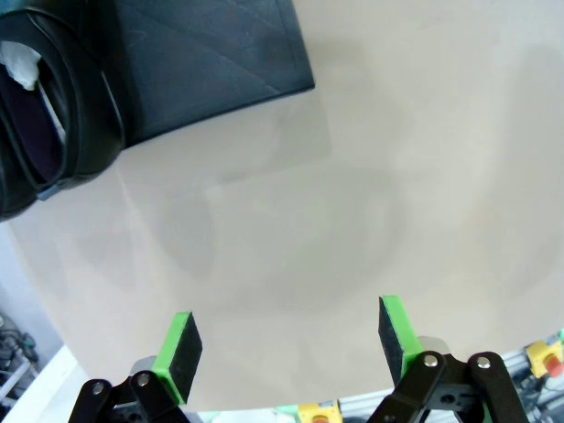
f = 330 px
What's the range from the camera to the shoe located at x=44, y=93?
194 mm
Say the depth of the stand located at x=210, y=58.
220 mm
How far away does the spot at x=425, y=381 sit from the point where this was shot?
77 mm
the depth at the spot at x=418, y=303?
354 mm
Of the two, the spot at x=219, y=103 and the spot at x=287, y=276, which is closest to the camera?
the spot at x=219, y=103
